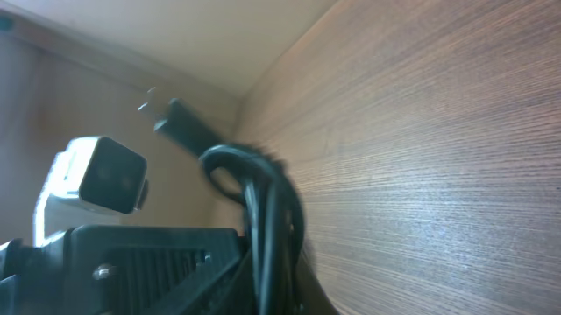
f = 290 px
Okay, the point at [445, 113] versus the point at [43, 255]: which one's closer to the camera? the point at [43, 255]
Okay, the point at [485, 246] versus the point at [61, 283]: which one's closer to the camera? the point at [61, 283]
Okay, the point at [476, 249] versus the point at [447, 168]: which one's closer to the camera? the point at [476, 249]
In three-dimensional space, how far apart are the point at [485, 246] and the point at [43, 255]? 25.8 cm
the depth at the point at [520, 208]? 18.3 cm
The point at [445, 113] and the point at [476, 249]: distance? 12.0 cm
